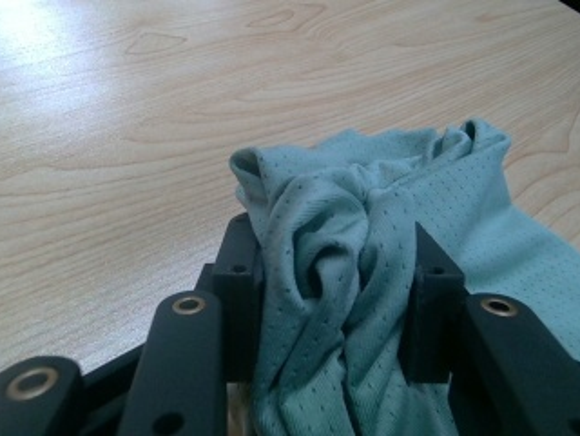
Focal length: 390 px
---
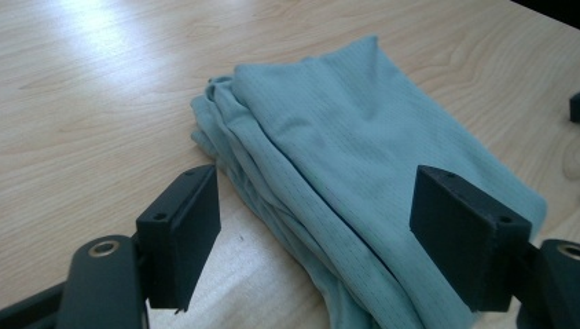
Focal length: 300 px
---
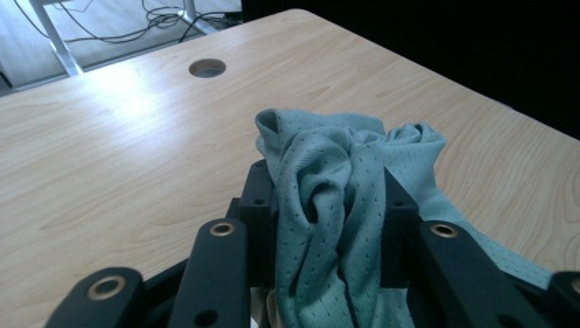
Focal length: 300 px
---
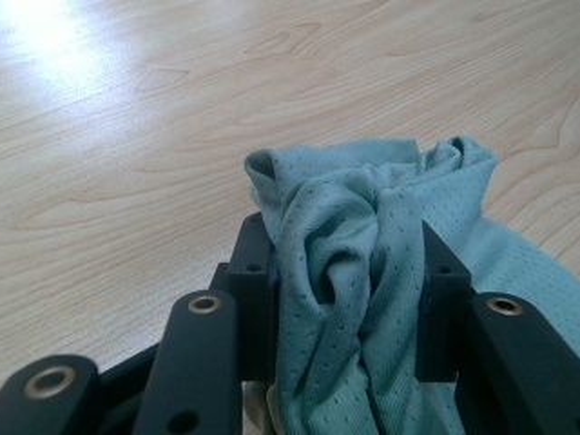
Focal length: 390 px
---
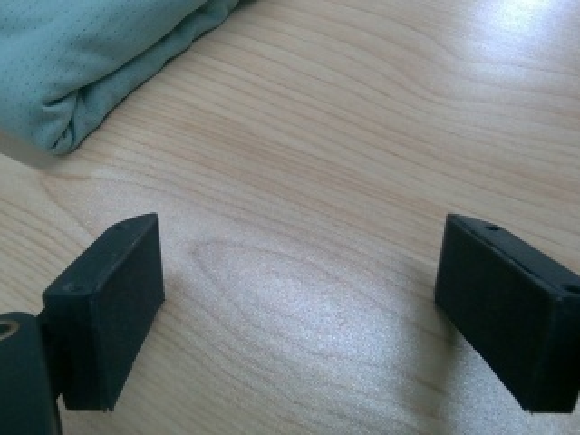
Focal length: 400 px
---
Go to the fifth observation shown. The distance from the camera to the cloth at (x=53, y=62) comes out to 11.3 centimeters.
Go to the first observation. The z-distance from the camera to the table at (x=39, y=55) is 17.2 centimeters.
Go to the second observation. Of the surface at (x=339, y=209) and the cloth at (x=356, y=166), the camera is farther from the cloth at (x=356, y=166).
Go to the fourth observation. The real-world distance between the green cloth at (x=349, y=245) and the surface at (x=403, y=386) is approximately 3.3 centimeters.
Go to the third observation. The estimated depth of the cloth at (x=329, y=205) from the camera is 7.9 centimeters.
